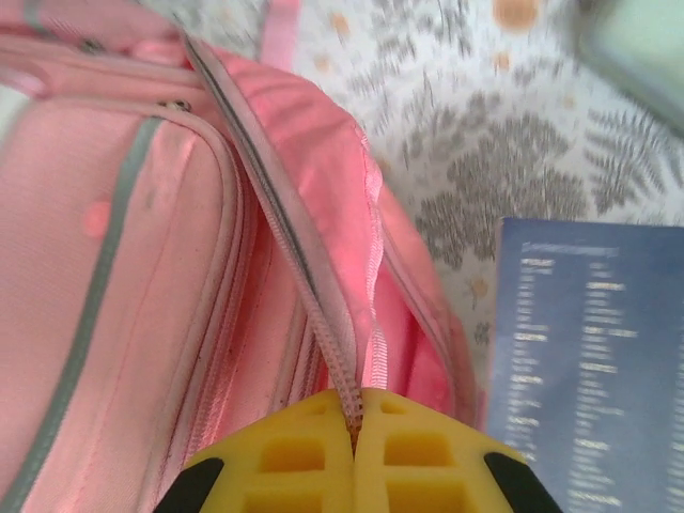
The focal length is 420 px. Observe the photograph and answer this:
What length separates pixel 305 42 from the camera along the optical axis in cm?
33.8

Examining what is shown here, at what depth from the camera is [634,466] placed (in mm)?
154

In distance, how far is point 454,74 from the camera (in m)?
0.34

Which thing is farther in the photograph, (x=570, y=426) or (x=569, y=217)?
(x=569, y=217)

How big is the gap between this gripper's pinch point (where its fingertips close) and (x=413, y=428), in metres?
0.02

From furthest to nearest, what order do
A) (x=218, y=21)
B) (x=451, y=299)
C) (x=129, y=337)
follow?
(x=218, y=21) → (x=451, y=299) → (x=129, y=337)

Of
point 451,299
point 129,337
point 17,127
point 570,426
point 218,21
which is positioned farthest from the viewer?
point 218,21

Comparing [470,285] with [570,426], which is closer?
[570,426]

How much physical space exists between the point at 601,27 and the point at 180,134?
1.078 feet

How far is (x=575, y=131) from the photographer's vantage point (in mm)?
343

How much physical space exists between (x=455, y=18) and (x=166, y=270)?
12.45 inches

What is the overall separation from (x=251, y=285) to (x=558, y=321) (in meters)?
0.14

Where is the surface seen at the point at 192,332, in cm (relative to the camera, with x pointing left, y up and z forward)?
(7.5, -3.7, 20.4)

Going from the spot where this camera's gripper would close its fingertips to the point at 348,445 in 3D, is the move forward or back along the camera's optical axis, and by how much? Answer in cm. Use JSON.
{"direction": "back", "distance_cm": 2.6}

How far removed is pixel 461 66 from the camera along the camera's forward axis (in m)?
0.35

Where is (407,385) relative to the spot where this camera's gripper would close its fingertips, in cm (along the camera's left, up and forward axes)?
(-3.2, -3.6, 13.5)

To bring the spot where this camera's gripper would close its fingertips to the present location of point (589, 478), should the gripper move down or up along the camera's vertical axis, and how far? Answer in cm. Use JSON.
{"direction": "down", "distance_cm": 5.0}

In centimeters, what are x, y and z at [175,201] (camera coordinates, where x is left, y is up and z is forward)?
(9.0, 3.0, 22.0)

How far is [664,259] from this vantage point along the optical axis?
15.3cm

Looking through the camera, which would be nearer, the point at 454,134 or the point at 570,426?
the point at 570,426

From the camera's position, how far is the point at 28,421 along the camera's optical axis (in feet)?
0.66

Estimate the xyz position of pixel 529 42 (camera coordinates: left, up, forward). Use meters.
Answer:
(-0.159, 0.186, 0.356)

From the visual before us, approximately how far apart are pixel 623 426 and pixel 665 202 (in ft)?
0.86

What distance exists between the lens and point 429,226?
0.32 m

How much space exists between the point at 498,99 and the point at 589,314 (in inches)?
9.52

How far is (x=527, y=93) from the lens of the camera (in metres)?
0.35

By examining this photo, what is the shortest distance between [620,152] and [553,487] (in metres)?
0.29
